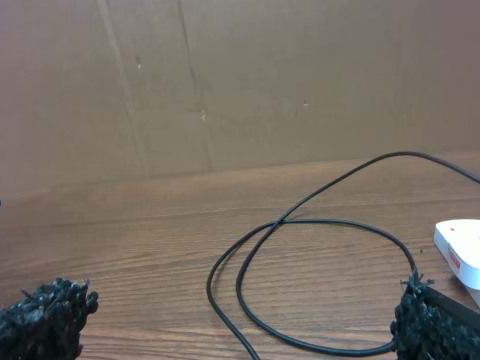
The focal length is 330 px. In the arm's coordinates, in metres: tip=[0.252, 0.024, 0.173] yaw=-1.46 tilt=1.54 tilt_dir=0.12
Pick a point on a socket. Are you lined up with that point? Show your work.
Socket: at (474, 249)
Where the gripper would land if it went straight down: below the picture
Offset right in the picture ≈ 0.181 m
Offset up in the picture ≈ 0.157 m
Picture right, in the arm's axes = (cos(yaw), sin(yaw)) = (cos(-1.46), sin(-1.46)) = (0.111, -0.994)
Picture up, in the arm's axes = (-sin(yaw), cos(yaw)) = (0.994, 0.111)
Move = offset right × picture right + offset up × picture up = 0.181 × (0.111, -0.994) + 0.157 × (0.994, 0.111) = (0.176, -0.162) m
Goal = tip + move = (0.252, 0.024) + (0.176, -0.162) = (0.428, -0.138) m
Distance to move = √(0.176² + (-0.162)²) = 0.239 m
Lined up (within 0.02 m)? 0.239 ≥ 0.02, so no
